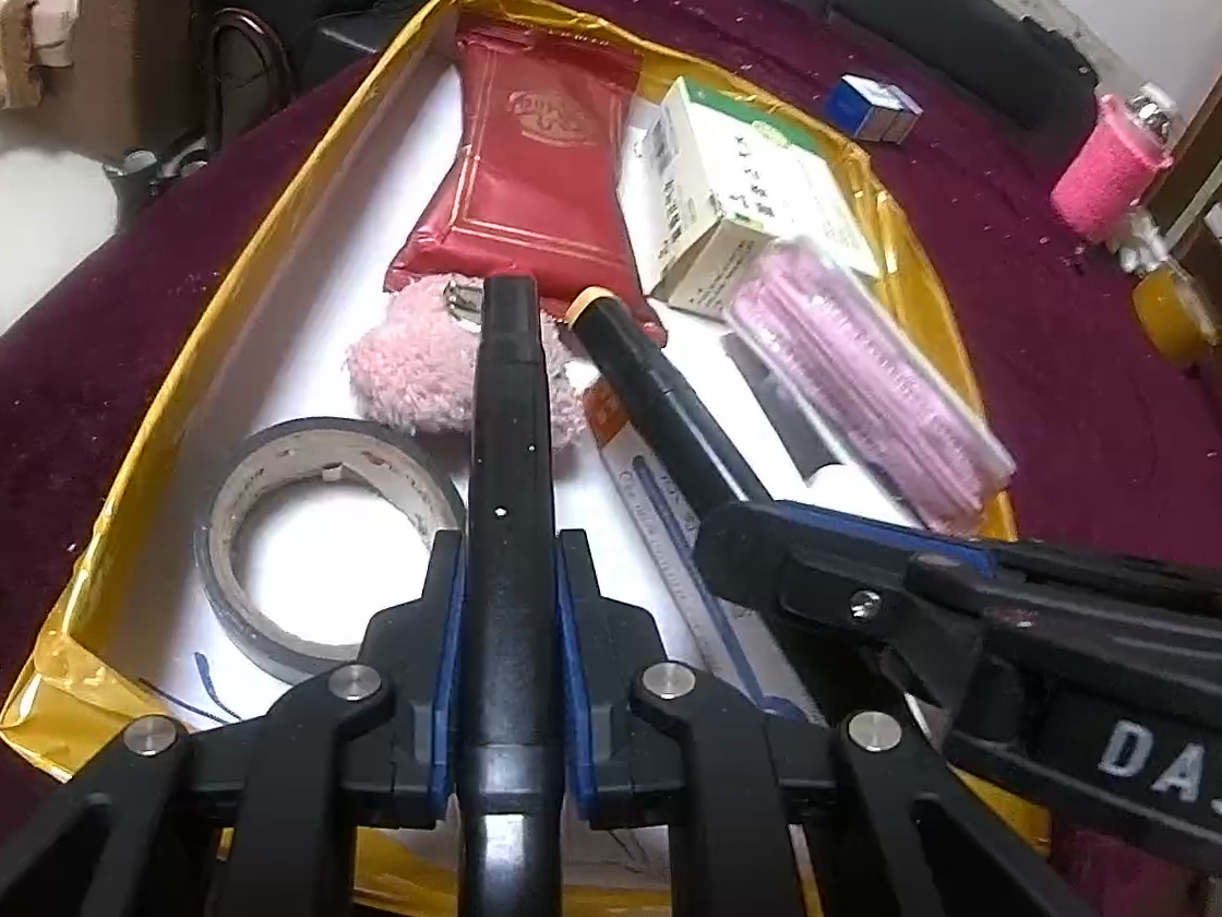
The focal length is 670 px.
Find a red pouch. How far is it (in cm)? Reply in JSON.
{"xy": [525, 166], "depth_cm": 21.3}
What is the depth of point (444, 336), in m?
0.159
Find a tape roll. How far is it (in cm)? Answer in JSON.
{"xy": [318, 537], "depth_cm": 14.7}
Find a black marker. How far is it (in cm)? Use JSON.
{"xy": [508, 472], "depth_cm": 11.8}
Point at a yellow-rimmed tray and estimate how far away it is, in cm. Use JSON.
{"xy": [165, 428], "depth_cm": 11.8}
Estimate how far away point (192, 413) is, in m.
0.134
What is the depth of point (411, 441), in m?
0.152
